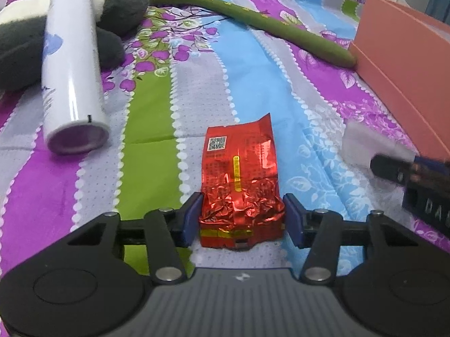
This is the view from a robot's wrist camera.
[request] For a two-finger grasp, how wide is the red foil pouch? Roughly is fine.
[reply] 5 centimetres
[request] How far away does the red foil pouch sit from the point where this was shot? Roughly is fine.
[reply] 14 centimetres
